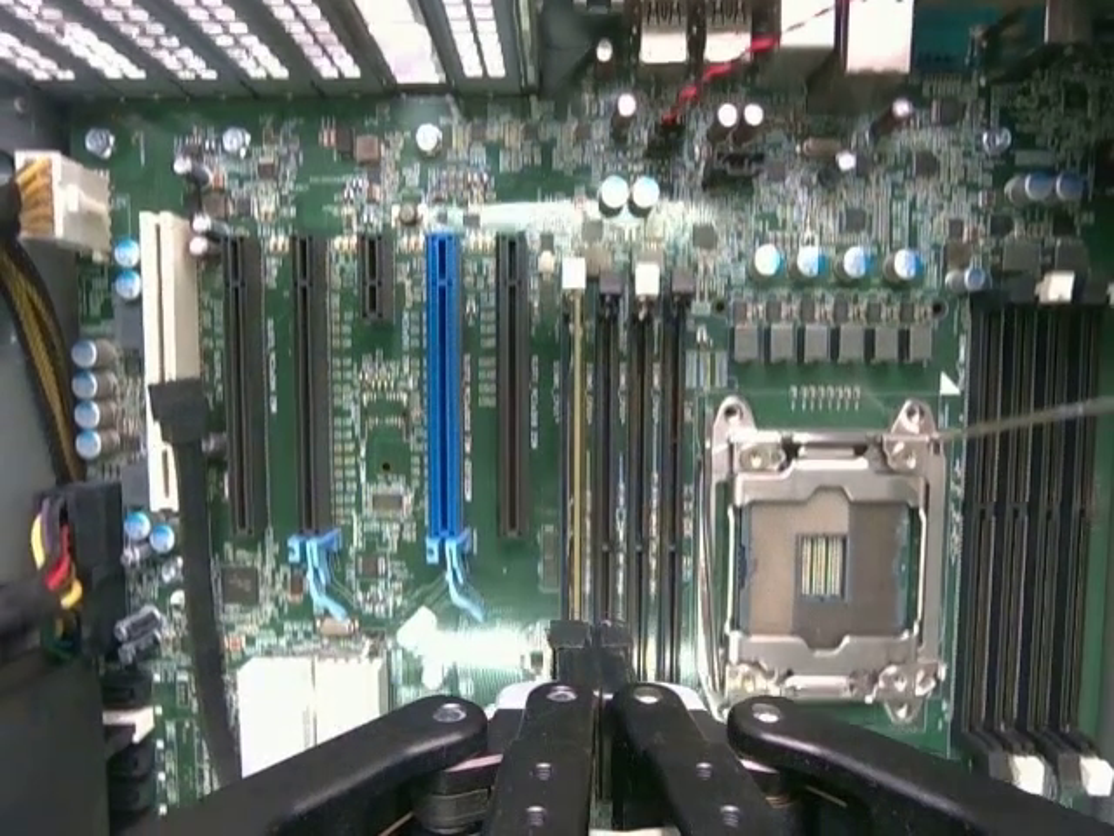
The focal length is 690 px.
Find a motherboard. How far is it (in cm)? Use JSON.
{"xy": [604, 349], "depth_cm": 20.8}
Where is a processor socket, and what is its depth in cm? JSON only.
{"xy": [825, 521], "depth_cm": 21.0}
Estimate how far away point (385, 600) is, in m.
0.216
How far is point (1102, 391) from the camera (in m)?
0.208
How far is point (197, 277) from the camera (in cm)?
20.8
